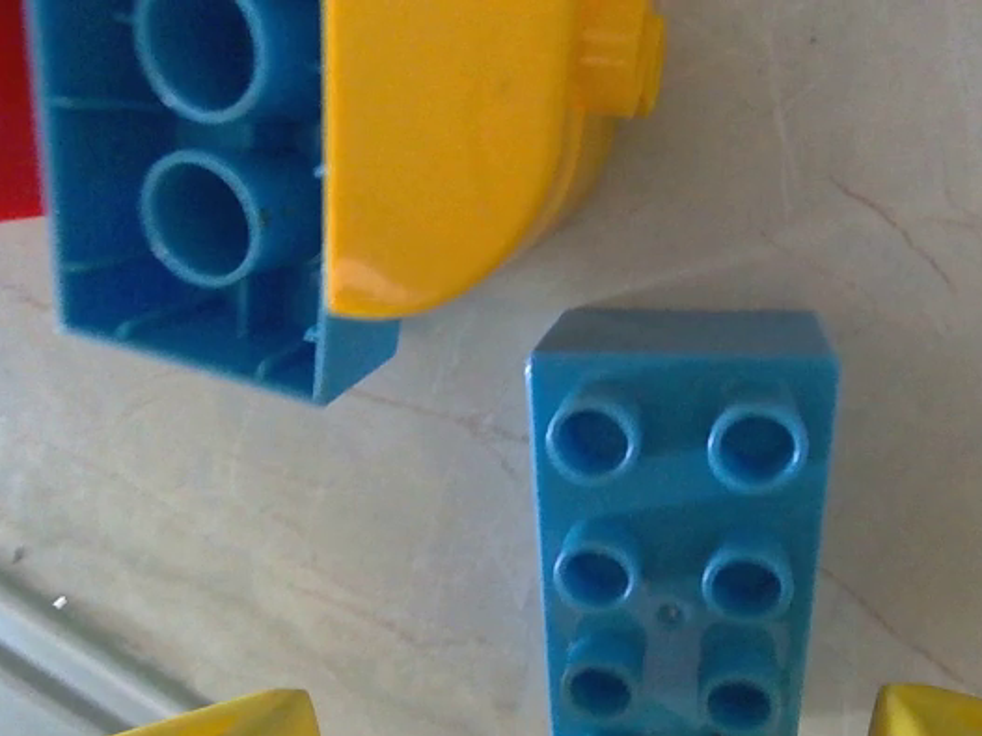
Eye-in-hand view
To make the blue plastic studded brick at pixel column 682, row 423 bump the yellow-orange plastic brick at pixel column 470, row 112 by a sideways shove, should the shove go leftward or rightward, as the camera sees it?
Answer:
Leftward
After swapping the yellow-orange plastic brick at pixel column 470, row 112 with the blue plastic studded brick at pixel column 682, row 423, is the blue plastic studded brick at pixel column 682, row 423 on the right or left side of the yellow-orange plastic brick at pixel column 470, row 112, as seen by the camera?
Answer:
Left
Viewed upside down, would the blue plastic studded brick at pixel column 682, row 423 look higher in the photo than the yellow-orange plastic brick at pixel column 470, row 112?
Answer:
Yes
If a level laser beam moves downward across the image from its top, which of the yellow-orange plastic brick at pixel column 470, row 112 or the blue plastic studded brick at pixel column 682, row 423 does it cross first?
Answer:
The yellow-orange plastic brick
